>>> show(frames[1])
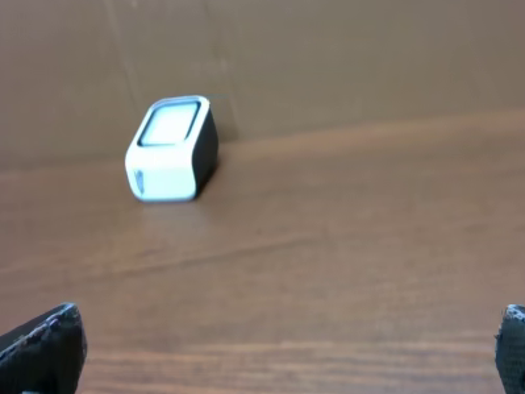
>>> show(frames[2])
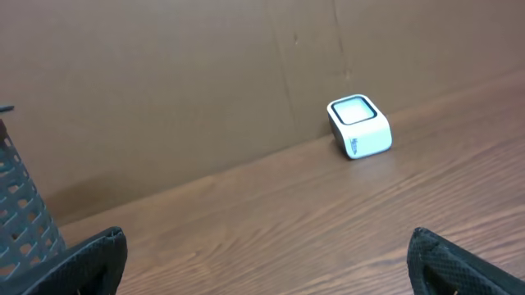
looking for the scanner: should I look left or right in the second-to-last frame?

Left.

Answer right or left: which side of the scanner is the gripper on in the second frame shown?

Left.

